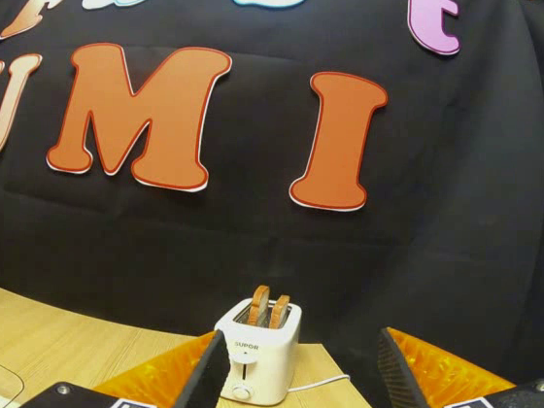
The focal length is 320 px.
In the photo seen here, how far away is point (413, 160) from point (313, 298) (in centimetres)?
41.4

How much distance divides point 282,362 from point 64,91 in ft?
2.46

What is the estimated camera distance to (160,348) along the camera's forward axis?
0.60 meters

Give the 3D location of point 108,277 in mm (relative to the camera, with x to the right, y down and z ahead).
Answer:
(-371, 186, 619)

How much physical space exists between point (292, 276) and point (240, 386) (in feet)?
0.95

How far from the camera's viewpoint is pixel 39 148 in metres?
0.56

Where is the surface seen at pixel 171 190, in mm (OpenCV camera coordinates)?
(-200, -29, 599)

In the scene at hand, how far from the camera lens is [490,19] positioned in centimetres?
63.5

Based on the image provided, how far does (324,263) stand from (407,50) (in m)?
0.61

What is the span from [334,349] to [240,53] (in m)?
0.79

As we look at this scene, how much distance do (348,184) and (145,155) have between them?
41.6 cm

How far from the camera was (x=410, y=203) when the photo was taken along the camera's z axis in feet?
2.11

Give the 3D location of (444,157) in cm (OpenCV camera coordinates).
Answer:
(38.8, -11.9, 62.6)

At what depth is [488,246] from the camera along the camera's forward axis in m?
0.57

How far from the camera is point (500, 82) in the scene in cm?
60.0

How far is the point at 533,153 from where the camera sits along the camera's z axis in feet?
1.91

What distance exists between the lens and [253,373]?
1.399 ft

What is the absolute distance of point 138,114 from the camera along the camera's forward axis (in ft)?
1.87
